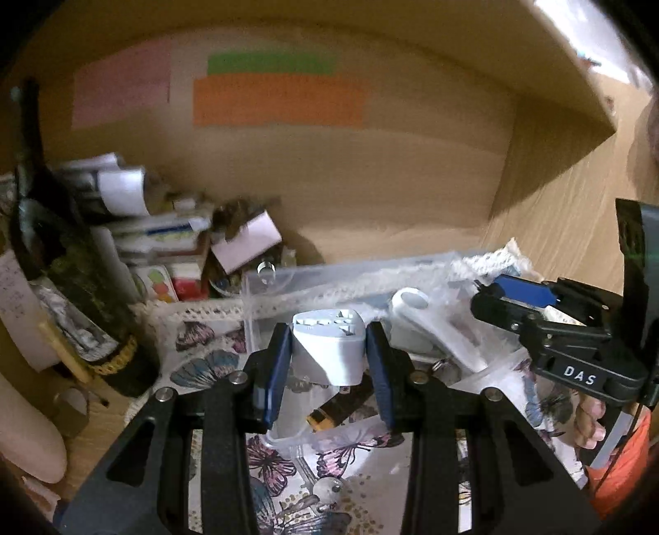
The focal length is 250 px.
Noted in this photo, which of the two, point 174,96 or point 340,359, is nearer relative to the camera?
point 340,359

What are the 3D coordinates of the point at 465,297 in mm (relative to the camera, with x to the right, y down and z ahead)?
(202, 47, 336)

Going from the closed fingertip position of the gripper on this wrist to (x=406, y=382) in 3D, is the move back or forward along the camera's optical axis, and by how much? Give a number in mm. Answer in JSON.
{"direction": "back", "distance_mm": 57}

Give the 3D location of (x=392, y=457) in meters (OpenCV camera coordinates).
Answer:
(0.053, 0.161, 0.163)

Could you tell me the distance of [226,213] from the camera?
263 mm

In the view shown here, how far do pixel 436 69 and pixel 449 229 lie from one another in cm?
28.9

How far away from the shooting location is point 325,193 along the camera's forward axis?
1.086 ft

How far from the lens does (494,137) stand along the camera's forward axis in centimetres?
34.2

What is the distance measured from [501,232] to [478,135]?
20.1 centimetres

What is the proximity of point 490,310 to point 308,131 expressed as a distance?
0.878 ft

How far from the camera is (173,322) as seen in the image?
227 millimetres

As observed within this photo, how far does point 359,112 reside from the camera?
27.5cm

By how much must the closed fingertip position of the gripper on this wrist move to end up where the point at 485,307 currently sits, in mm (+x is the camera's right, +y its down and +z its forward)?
(107, -6, 18)

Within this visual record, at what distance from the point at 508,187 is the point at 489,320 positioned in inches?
15.43

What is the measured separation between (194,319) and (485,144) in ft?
1.672

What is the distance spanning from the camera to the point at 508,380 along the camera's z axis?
22.1 cm

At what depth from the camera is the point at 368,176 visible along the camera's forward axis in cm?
33.4

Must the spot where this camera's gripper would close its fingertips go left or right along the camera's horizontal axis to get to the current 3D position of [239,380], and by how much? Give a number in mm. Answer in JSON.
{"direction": "left", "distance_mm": 30}

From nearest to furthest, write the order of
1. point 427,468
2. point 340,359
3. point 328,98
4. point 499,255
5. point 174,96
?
1. point 427,468
2. point 340,359
3. point 174,96
4. point 328,98
5. point 499,255

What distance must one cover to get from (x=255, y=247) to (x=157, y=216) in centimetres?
10.9

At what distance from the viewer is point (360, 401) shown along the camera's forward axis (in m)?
0.198

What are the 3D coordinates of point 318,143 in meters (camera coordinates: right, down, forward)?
(-0.013, -0.150, 0.287)

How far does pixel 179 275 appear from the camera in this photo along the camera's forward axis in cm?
21.4

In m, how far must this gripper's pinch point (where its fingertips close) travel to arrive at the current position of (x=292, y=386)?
0.119

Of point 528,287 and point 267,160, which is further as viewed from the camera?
point 267,160

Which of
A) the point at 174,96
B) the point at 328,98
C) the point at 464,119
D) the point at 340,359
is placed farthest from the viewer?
the point at 464,119

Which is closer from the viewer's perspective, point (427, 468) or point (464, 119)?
point (427, 468)
